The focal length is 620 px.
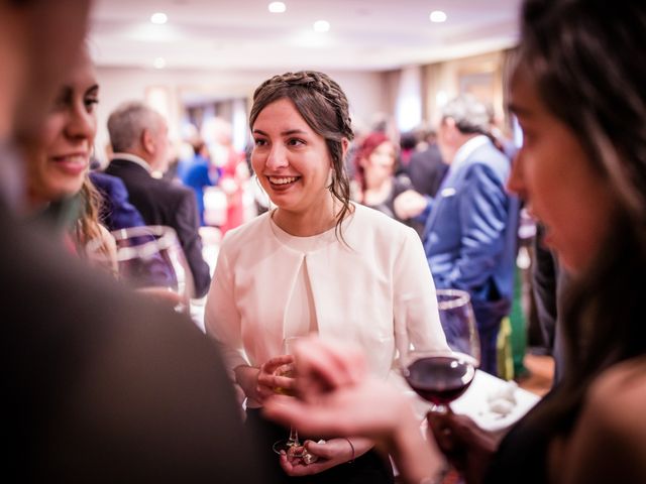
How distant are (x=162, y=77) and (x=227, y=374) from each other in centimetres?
1316

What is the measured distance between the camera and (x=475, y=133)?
3.50m

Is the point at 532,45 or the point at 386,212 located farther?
the point at 386,212

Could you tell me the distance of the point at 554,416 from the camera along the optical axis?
2.15ft

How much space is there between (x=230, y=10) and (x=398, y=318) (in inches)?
300

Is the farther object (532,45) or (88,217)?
(88,217)

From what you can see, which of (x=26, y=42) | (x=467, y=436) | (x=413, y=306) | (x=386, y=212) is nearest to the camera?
(x=26, y=42)

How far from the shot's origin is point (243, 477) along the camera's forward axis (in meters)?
0.44

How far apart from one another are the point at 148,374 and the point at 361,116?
15501 mm

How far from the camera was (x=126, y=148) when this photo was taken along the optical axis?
3.31 m

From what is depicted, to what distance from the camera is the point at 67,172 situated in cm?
121

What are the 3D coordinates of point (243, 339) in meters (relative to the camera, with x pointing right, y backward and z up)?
(-0.21, -1.67, -0.26)

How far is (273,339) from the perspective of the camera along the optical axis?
5.27 ft

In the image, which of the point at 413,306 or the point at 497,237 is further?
the point at 497,237

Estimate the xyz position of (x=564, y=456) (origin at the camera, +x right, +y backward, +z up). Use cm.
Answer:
(24, -63, -22)

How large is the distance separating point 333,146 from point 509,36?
976 cm

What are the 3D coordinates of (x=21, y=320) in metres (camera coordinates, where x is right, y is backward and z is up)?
(-0.19, -0.40, -0.05)

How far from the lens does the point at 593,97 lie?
0.65 meters

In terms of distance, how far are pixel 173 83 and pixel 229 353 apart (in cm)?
1209

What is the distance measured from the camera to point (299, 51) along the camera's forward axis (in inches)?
460

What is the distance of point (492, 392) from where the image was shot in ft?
5.62

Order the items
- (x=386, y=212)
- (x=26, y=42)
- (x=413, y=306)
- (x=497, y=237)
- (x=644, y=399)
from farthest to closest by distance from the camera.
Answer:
(x=386, y=212) > (x=497, y=237) > (x=413, y=306) > (x=644, y=399) > (x=26, y=42)

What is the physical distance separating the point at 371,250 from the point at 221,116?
14476 millimetres
